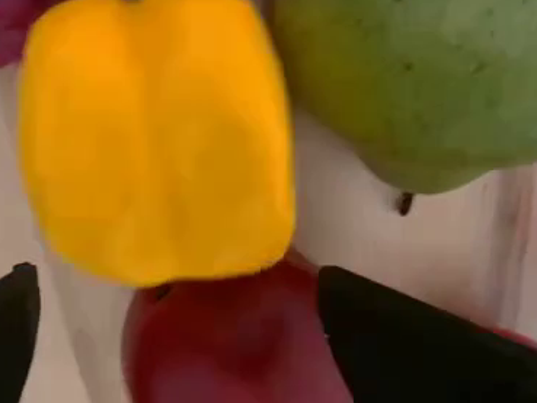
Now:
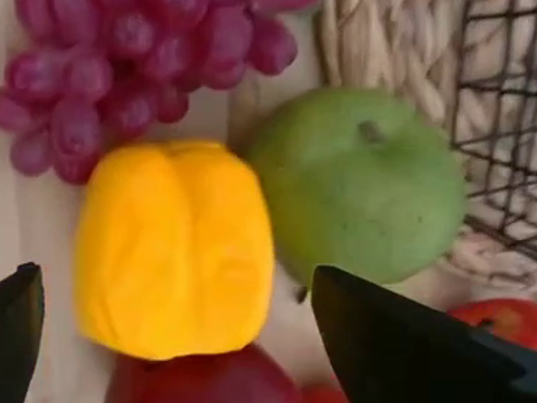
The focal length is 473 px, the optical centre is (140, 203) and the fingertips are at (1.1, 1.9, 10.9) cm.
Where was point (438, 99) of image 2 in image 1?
out of view
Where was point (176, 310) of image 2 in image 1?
[145, 217]
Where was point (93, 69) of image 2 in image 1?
out of view
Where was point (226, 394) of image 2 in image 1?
[252, 335]
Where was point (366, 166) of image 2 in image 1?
out of view
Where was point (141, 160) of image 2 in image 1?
[72, 14]
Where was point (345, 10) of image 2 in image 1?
out of view
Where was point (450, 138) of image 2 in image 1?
out of view
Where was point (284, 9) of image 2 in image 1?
out of view
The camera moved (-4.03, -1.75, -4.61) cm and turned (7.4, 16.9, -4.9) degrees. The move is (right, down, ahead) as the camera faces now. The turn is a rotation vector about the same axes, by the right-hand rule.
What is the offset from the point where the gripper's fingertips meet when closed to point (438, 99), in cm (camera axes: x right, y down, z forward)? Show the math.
Same point in image 1: out of view, so can't triangulate
Depth by eye ≈ 21.6 cm
Right of the camera ≈ 13.8 cm
Down from the camera ≈ -4.8 cm
Offset = (right, down, depth) − fingertips = (13.8, -4.8, 21.6) − (1.1, 1.9, 10.9) = (12.7, -6.7, 10.7) cm
Between the fingers? no
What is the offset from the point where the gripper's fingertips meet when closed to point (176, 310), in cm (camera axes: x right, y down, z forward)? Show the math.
Same point in image 1: (145, 217)
Lens distortion: small
With the camera's turn undone = (145, 217) rotated by (-7.4, -16.9, 4.9) degrees = (-3, 275)
Shift in x = -3 − 176 = -179 px
Pixels from centre = -3 − 140 = -143 px
Depth = (focal length × move right − pixels from centre × move ahead) / shift = (473 × (-4.03) − (-143) × (-4.61)) / (-179) = (-1906.19 − 659.23) / (-179) = -2565.42 / (-179) = 14.3 cm
Right of the camera = (x − centre x) × depth / focal length = (176 − 140) × 14.3 / 473 = 1.1 cm
Down from the camera = (y − centre y) × depth / focal length = (310 − 203) × 14.3 / 473 = 3.2 cm
Offset = (right, down, depth) − fingertips = (1.1, 3.2, 14.3) − (1.1, 1.9, 10.9) = (0.0, 1.3, 3.4) cm
Between the fingers? no
